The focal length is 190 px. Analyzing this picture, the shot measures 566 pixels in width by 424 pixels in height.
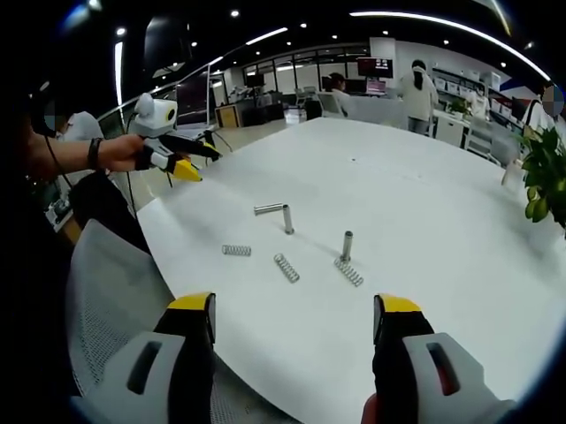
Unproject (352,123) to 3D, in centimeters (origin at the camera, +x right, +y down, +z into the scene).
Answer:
(36.2, -53.8, 95.2)

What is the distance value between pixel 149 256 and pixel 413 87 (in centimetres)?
274.0

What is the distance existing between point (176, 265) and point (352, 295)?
31.0cm

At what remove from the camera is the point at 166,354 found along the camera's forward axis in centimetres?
3.8

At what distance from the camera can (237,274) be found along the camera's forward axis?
279mm

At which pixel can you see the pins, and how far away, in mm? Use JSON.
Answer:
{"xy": [346, 246], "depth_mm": 252}

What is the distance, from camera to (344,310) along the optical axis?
0.214 metres

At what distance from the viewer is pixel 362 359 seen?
159 mm

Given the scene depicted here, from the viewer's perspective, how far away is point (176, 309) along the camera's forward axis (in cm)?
6.9

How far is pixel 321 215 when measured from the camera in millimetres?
364

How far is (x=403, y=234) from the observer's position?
29.5 cm

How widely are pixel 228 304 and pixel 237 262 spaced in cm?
7.7

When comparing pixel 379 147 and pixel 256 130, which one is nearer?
pixel 379 147

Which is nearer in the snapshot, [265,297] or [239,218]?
[265,297]

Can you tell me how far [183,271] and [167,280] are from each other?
0.126ft

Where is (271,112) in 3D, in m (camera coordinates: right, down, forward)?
(-0.524, -2.849, 4.599)

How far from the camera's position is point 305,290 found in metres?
0.247
